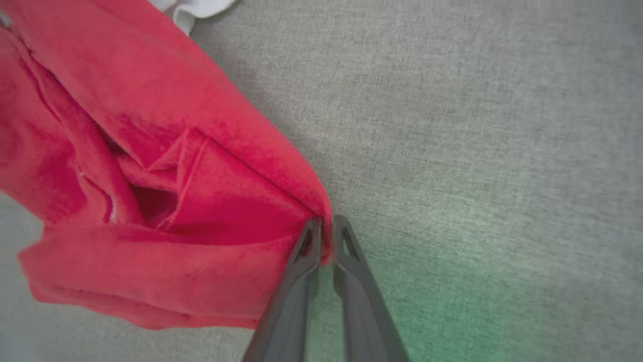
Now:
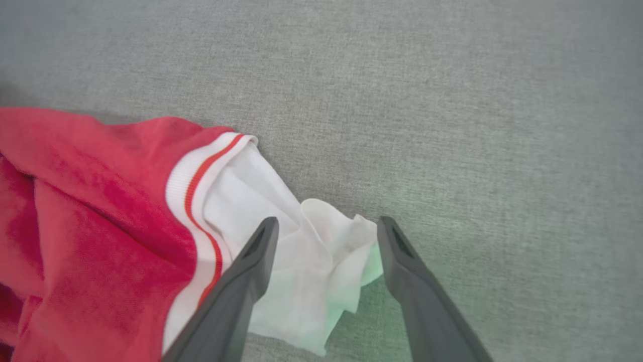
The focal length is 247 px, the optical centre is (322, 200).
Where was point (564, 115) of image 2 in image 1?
out of view
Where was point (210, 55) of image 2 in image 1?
out of view
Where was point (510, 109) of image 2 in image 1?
out of view
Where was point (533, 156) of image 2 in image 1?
out of view
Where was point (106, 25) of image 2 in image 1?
out of view
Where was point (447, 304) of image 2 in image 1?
on the gripper
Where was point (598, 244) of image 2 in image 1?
out of view
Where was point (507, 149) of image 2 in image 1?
out of view
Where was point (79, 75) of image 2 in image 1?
out of view
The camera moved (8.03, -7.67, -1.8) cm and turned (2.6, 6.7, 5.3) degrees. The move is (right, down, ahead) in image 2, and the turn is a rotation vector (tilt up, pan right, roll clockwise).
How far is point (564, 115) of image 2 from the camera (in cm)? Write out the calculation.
Match in image 1: out of view, so can't triangulate
Estimated depth ~ 13.8 cm
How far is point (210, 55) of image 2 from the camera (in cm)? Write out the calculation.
Match in image 1: out of view, so can't triangulate
Estimated depth ~ 17.2 cm
